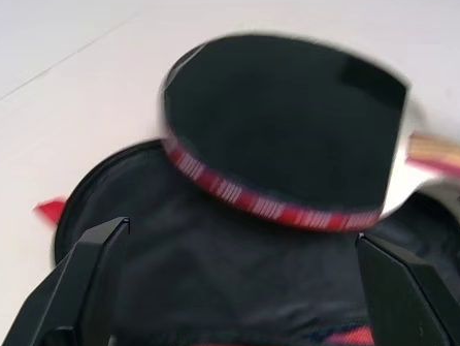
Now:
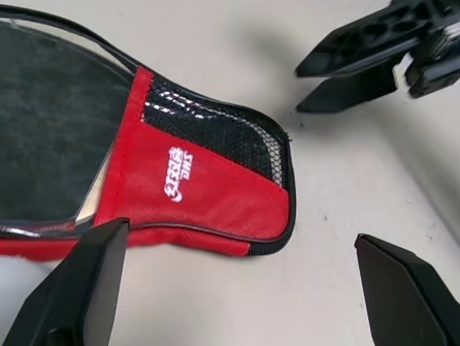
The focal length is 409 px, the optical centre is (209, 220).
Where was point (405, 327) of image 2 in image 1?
on the gripper
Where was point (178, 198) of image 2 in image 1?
hidden
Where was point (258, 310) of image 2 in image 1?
out of view
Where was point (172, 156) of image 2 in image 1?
hidden
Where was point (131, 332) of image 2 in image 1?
out of view
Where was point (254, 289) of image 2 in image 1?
out of view
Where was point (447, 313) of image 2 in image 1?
on the gripper
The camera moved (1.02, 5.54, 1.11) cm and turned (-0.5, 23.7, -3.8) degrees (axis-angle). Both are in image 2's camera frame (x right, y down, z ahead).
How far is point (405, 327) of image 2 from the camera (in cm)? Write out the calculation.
Match in image 1: it moves with the camera, so can't triangulate
Depth ≈ 9.6 cm
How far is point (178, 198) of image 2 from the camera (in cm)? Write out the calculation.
Match in image 1: hidden, so can't triangulate
Depth ≈ 22.1 cm
